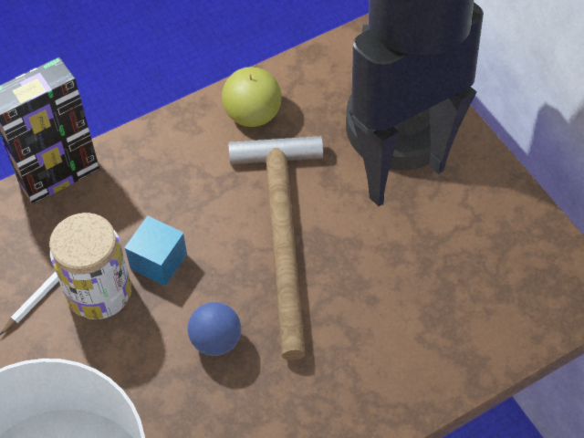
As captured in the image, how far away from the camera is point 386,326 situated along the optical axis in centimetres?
118.1

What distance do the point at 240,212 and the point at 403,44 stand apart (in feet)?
1.82

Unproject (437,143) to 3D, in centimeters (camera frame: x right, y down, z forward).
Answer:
(11.6, -6.0, 86.9)

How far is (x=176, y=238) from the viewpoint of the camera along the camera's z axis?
1.19m

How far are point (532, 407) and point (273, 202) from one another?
741 millimetres

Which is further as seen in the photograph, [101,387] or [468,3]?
[101,387]

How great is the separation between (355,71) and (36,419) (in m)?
0.56

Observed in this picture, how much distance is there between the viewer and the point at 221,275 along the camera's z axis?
121.6 centimetres

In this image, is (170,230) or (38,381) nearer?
(38,381)

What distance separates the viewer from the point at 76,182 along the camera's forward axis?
128.3cm

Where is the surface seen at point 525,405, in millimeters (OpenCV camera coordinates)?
(383, 307, 1788)

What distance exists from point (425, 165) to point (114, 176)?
0.37 metres

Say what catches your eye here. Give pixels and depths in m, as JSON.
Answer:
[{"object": "jar", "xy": [90, 265], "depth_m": 1.094}, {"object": "ball", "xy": [213, 328], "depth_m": 1.120}]

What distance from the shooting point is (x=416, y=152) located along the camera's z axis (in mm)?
1263

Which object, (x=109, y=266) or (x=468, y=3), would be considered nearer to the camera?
(x=468, y=3)

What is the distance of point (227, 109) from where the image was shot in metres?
1.29

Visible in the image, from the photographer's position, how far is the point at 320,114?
133.6 centimetres

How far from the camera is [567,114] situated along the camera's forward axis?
128.3 centimetres
